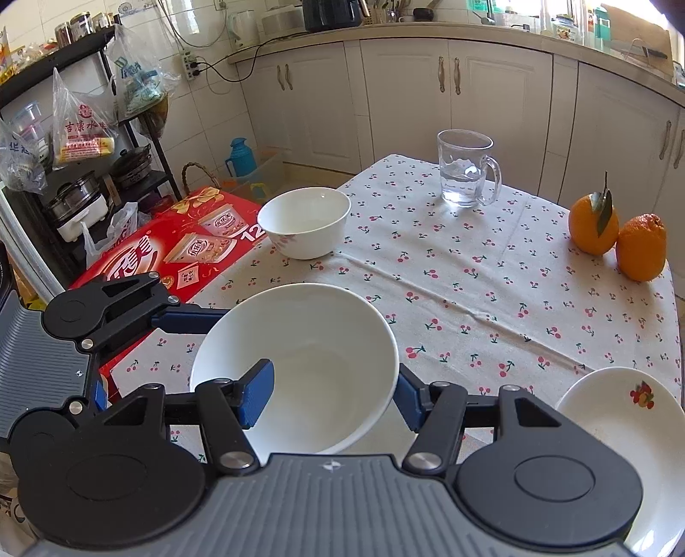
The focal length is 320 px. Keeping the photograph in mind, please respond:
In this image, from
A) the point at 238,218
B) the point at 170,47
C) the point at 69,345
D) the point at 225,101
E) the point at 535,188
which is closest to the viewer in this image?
the point at 69,345

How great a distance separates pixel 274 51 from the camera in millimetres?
1202

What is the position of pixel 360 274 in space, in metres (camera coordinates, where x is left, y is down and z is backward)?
(-0.032, -0.023, -0.356)

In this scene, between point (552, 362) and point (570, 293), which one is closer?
point (552, 362)

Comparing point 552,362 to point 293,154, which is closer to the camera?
point 552,362

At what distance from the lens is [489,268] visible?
1.095 feet

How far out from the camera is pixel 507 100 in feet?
2.653

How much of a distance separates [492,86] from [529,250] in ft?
2.785

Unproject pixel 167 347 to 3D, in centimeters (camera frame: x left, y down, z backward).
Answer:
(18.5, 6.0, -32.1)

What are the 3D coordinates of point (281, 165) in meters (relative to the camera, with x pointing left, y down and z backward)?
(0.289, -0.737, -1.708)

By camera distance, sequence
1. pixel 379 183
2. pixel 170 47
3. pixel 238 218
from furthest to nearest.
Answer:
pixel 170 47 > pixel 238 218 > pixel 379 183

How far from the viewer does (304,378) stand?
0.171 m

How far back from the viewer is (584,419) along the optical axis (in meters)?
0.186

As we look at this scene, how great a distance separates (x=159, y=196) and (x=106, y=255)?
100.0 cm

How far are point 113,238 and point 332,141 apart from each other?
1.090 metres

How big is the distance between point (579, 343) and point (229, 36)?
198.1cm

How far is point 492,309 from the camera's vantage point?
295 millimetres

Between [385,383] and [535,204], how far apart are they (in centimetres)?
44.2

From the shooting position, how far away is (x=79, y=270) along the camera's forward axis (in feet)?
3.285

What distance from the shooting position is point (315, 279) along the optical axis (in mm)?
360

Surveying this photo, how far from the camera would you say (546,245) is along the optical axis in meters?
0.348

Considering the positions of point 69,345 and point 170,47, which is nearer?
point 69,345

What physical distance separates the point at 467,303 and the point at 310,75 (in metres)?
1.407
